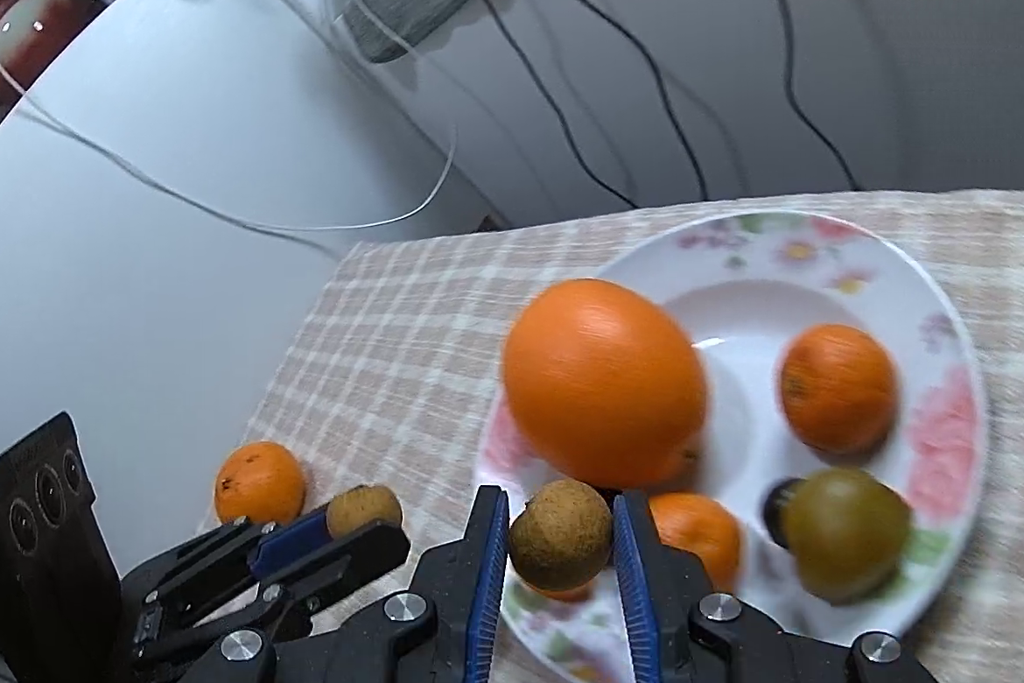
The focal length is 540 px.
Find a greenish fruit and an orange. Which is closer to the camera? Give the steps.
Greenish fruit: at (845, 528), depth ≈ 10.7 cm
Orange: at (601, 374), depth ≈ 15.6 cm
Comparison: 10.7 < 15.6
Answer: greenish fruit
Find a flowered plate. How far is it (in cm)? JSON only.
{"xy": [742, 283], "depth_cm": 19.9}
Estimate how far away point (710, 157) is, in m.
0.450
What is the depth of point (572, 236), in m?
0.314
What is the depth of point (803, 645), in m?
0.073
